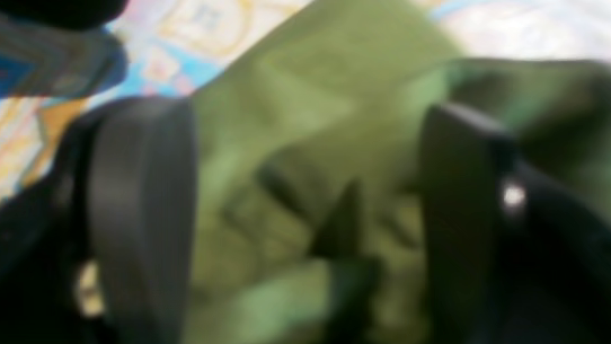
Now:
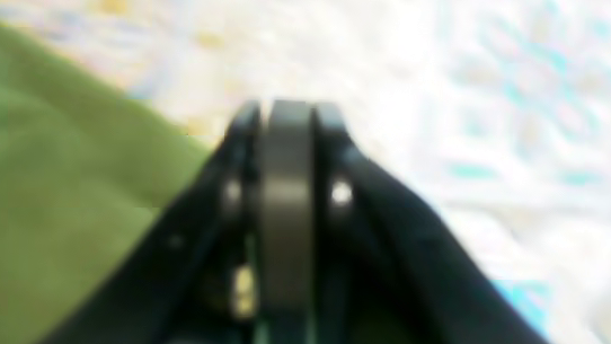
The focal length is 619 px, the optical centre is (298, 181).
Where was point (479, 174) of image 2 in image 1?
out of view
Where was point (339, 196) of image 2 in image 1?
on the gripper
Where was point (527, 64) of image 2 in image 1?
out of view
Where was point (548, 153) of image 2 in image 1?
out of view
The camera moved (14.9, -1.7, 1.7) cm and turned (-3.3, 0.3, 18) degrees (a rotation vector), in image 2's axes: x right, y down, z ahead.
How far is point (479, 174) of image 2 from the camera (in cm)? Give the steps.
In image 1: out of view, so can't triangulate
Depth by eye ≈ 21.9 cm
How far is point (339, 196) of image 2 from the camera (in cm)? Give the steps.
In image 1: it moves with the camera, so can't triangulate
Depth by eye ≈ 9.3 cm
